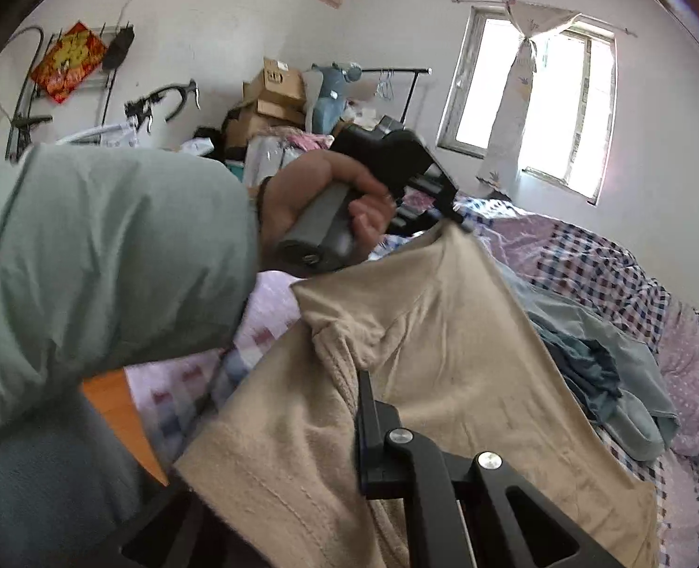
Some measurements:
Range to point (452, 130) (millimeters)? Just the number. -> 1461
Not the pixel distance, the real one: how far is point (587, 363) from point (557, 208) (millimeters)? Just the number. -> 1034
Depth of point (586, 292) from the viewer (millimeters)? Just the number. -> 672
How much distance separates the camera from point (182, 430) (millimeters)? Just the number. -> 215
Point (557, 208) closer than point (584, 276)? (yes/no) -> no
